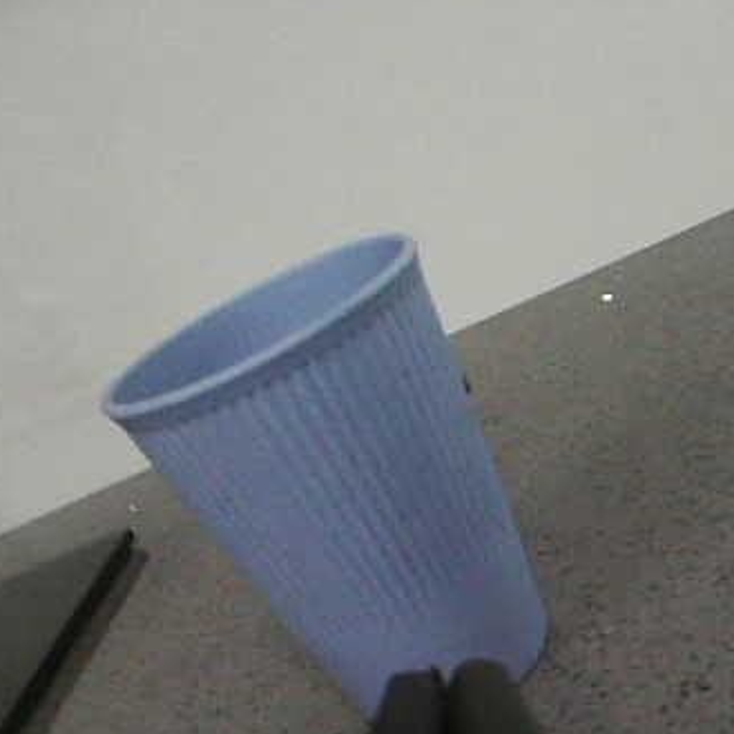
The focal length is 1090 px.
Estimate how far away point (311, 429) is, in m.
0.230
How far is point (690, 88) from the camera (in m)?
0.510
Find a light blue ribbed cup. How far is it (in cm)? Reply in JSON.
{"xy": [306, 418], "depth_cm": 22.9}
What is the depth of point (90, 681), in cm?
39.6
